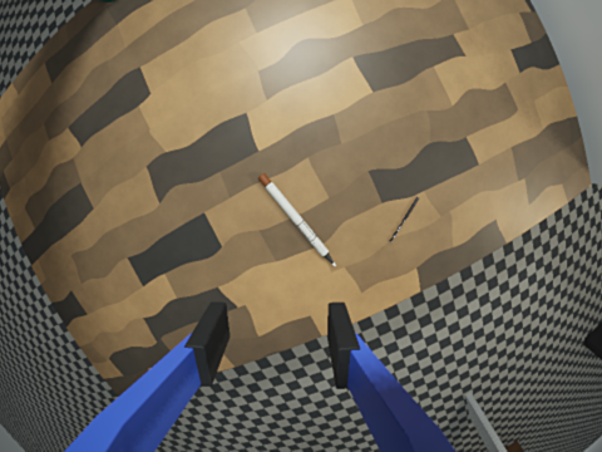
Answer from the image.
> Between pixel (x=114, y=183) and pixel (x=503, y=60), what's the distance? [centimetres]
55
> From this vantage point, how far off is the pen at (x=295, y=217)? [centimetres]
33
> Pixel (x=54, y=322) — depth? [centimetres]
118
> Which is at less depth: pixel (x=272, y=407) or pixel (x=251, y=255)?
pixel (x=251, y=255)
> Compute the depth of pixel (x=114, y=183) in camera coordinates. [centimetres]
34
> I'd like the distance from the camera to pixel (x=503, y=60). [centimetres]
29
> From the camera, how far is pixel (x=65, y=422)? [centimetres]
142
